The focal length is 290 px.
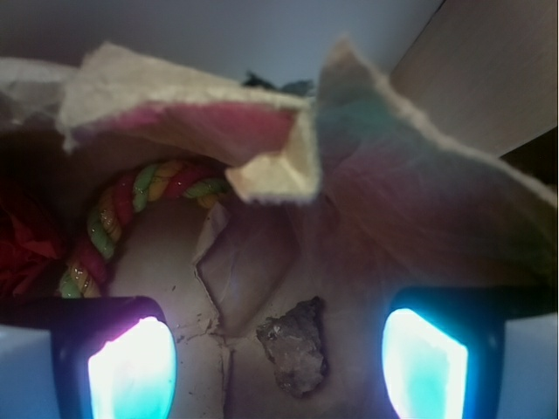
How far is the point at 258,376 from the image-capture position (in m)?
0.142

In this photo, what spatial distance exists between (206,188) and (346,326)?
10.1 centimetres

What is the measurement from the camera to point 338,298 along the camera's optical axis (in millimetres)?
149

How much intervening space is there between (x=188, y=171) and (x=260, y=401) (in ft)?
0.393

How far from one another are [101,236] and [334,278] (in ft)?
0.389

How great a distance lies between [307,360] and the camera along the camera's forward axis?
4.82 inches

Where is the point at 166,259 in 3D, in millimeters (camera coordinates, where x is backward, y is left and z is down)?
(-153, 53, 25)

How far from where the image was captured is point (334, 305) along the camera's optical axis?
0.149 m

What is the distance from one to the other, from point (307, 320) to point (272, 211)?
0.056 metres

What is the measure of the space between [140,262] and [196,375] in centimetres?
6.5

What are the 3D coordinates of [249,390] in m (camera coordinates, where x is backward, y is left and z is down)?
(-0.140, 0.008, 0.089)

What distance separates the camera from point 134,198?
0.143 metres

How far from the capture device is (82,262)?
0.135 m

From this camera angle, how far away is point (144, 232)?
154 mm

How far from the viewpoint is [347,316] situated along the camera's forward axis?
14.8cm

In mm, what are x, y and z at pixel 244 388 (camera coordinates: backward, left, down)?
(-140, 11, 87)

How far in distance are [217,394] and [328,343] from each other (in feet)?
0.201

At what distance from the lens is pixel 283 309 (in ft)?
0.490
